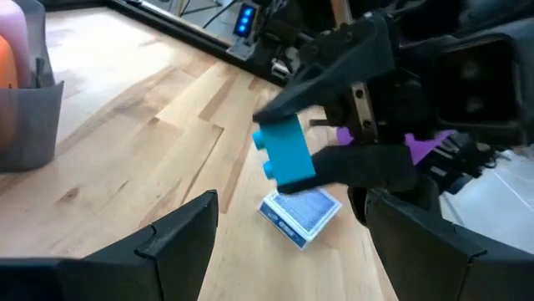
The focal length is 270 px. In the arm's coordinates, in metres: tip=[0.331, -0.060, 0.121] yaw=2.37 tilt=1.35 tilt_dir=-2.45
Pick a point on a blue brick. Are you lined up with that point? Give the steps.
Blue brick: pixel (284, 150)
Going straight down, the gripper lands: below the image
Offset right in the image ≈ -0.007 m
Offset up in the image ≈ 0.024 m
Image right, in the arm's axes = (cos(yaw), sin(yaw)) = (cos(2.37), sin(2.37)) = (-0.717, 0.697)
Image up, in the arm's axes = (-sin(yaw), cos(yaw)) = (-0.697, -0.717)
Move = offset right × image right + offset up × image up = -0.007 × (-0.717, 0.697) + 0.024 × (-0.697, -0.717) = (-0.012, -0.022) m
Goal = tip + move = (0.331, -0.060) + (-0.012, -0.022) = (0.319, -0.082) m
Length of the move = √((-0.012)² + (-0.022)²) = 0.025 m
Lined up (within 0.02 m)? 0.025 ≥ 0.02, so no
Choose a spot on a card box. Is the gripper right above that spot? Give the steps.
Card box: pixel (301, 212)
Going straight down, the gripper lands: below the image
Offset right in the image ≈ 0.080 m
Offset up in the image ≈ 0.130 m
Image right, in the arm's axes = (cos(yaw), sin(yaw)) = (cos(2.37), sin(2.37)) = (-0.717, 0.697)
Image up, in the arm's axes = (-sin(yaw), cos(yaw)) = (-0.697, -0.717)
Move = offset right × image right + offset up × image up = 0.080 × (-0.717, 0.697) + 0.130 × (-0.697, -0.717) = (-0.148, -0.037) m
Goal = tip + move = (0.331, -0.060) + (-0.148, -0.037) = (0.183, -0.097) m
Length of the move = √((-0.148)² + (-0.037)²) = 0.153 m
Lined up (within 0.02 m)? 0.153 ≥ 0.02, so no
